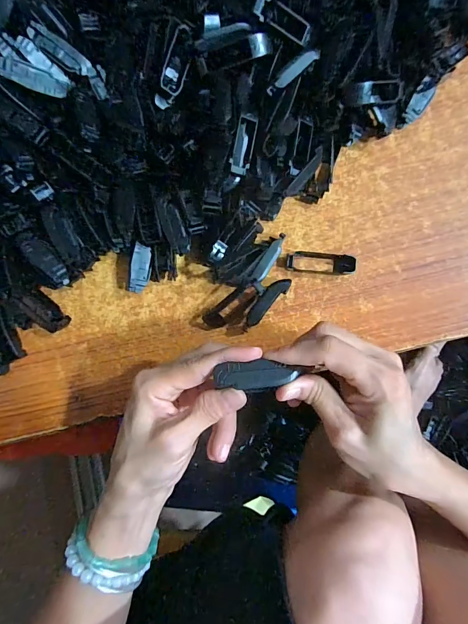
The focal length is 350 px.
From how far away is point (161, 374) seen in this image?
232 mm

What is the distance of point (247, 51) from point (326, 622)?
1.223ft

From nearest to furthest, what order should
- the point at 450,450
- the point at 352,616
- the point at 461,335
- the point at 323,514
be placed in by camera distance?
1. the point at 352,616
2. the point at 323,514
3. the point at 461,335
4. the point at 450,450

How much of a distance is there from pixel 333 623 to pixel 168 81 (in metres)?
0.370

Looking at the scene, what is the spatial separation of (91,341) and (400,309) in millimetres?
266

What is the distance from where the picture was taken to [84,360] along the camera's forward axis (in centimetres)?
31.6

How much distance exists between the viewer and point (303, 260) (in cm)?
30.1

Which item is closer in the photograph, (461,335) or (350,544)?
(350,544)

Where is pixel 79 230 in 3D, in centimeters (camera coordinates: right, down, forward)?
(-12.4, -6.7, 29.3)

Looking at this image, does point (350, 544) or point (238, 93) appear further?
point (238, 93)

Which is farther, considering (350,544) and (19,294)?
(19,294)

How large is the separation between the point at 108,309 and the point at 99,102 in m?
0.163

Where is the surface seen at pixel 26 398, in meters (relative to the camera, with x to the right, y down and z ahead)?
(-0.178, 0.074, 0.319)

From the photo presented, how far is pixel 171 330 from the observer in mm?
310

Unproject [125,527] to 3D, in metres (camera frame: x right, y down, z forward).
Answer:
(-0.073, 0.146, 0.248)

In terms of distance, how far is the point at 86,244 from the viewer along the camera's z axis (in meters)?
0.296

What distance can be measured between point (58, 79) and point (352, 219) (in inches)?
10.49

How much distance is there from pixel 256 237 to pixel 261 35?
5.80 inches

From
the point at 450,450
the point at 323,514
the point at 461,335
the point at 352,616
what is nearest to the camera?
the point at 352,616

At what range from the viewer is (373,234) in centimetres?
29.8

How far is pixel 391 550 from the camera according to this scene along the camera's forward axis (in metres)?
0.215

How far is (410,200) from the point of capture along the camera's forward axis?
296 mm

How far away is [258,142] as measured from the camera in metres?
0.265
